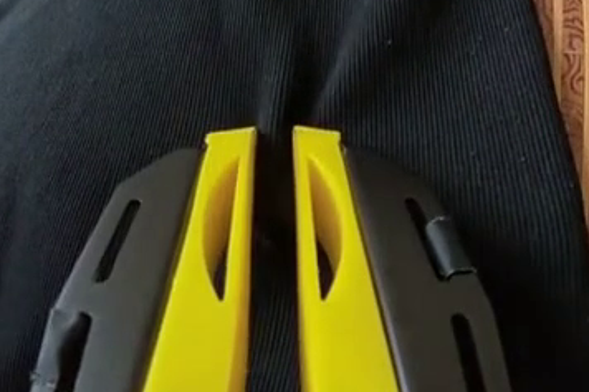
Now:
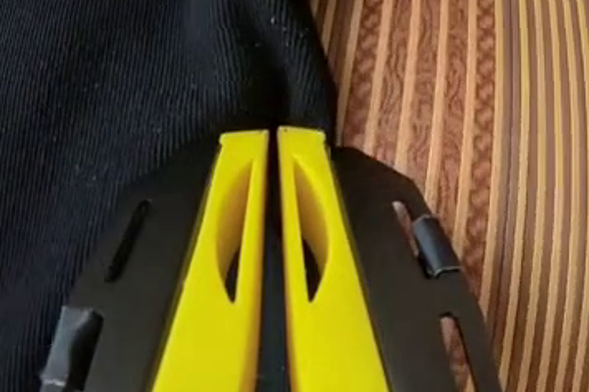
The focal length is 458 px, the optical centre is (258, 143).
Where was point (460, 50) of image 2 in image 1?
out of view
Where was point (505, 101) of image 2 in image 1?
out of view
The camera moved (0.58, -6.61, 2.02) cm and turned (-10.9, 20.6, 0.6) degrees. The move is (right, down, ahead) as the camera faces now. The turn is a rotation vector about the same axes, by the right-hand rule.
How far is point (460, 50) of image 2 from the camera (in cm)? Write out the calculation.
Same point in image 1: out of view, so can't triangulate
Estimated depth ≈ 18.1 cm
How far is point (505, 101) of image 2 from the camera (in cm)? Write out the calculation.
Same point in image 1: out of view, so can't triangulate
Estimated depth ≈ 17.5 cm
